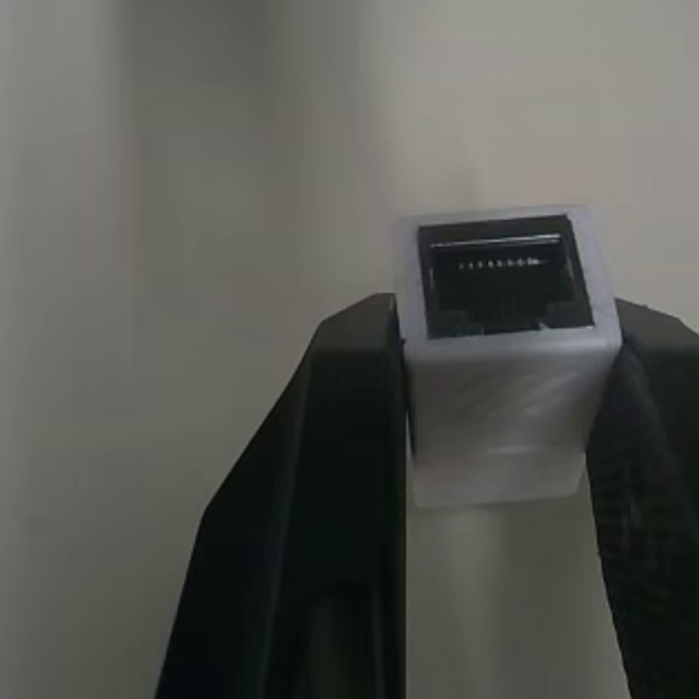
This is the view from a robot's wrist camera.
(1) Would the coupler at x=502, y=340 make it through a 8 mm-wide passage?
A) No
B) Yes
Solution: A
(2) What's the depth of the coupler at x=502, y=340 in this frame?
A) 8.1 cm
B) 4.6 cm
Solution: A
